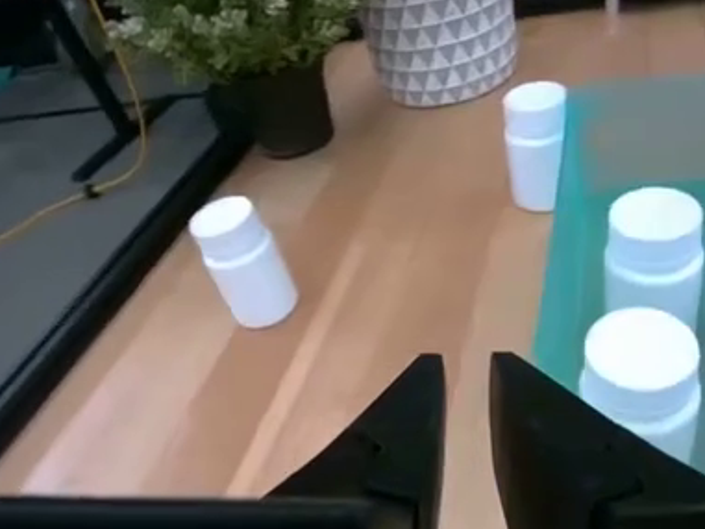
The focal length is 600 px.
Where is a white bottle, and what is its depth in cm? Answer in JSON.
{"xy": [239, 248], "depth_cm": 32.5}
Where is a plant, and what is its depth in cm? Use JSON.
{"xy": [239, 6], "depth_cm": 39.0}
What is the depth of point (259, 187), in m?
0.49
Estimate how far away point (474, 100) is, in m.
0.52
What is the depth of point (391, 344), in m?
0.32
